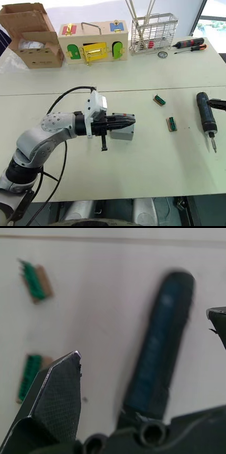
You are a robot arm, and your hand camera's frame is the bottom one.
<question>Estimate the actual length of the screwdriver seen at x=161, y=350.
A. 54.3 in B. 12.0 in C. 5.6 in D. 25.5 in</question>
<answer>C. 5.6 in</answer>
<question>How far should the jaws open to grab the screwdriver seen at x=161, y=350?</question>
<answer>1.3 in</answer>
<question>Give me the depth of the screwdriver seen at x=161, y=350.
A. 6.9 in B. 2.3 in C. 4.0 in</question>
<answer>A. 6.9 in</answer>
